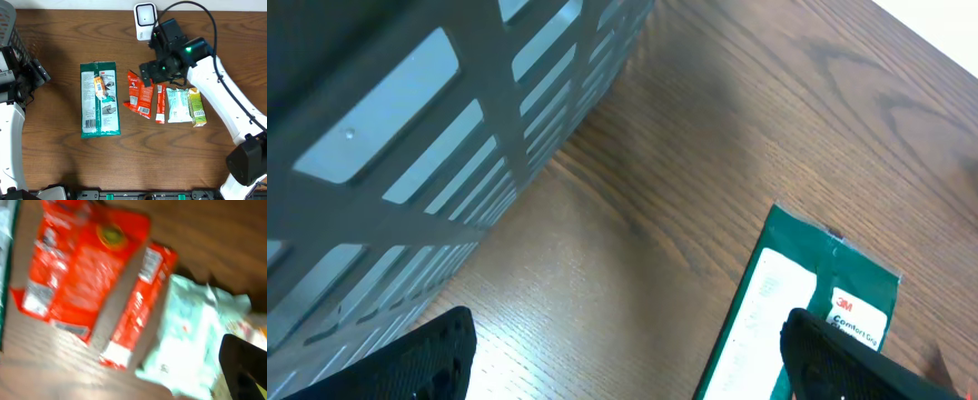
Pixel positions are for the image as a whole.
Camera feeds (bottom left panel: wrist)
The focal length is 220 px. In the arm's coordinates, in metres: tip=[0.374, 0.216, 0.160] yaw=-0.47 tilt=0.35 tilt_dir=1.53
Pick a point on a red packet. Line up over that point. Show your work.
Red packet: pixel (83, 270)
Spot straight below the gripper: (124, 290)
Gap right in the image ≈ -0.038 m
Gap up in the image ≈ 0.026 m
Image right, in the arm's axes = (cos(yaw), sin(yaw)) = (cos(-0.47), sin(-0.47)) = (0.892, -0.453)
Image up, in the arm's axes = (-sin(yaw), cos(yaw)) = (0.453, 0.892)
Move = gap right * image right + gap up * image up = -0.038 * (0.892, -0.453) + 0.026 * (0.453, 0.892) = (-0.022, 0.040) m
Target = tip + move = (0.374, 0.216) + (-0.022, 0.040) = (0.352, 0.256) m
Length of the move = sqrt((-0.022)^2 + 0.040^2) = 0.046 m
Lined up already (within 0.02 m)? 0.046 >= 0.02, so no
